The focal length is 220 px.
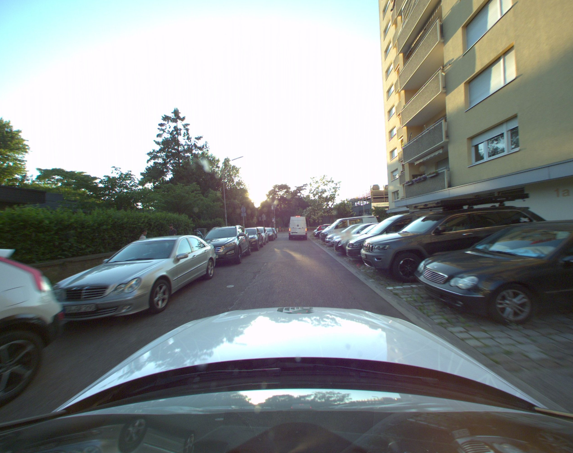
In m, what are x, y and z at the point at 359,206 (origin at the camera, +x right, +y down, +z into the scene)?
(19.86, -5.31, 58.75)

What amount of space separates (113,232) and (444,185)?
16.6 meters

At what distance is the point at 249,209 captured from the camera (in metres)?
32.8

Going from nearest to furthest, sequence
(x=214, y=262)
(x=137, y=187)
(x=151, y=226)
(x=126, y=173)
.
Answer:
(x=214, y=262)
(x=151, y=226)
(x=126, y=173)
(x=137, y=187)

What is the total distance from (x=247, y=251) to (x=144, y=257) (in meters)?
7.56

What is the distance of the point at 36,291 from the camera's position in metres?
2.46

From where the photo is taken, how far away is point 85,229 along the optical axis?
8422 mm

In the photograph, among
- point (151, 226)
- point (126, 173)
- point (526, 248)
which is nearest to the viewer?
point (526, 248)

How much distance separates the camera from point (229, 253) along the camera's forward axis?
29.6 feet

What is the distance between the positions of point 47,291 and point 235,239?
7.07 metres

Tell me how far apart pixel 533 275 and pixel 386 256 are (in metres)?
2.74

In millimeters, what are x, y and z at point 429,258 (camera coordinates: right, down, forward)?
(3064, 684, 4642)

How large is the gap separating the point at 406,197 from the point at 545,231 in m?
13.0

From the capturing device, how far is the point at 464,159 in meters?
10.9

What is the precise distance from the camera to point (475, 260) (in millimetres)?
3669

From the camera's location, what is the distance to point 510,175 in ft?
26.1

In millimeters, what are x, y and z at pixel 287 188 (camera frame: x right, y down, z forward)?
(423, -12137, 71195)

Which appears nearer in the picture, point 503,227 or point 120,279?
point 120,279

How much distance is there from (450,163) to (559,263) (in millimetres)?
10811

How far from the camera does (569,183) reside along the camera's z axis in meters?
6.82

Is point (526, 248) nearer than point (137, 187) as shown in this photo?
Yes

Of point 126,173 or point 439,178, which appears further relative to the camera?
point 126,173

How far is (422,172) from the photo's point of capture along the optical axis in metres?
16.1
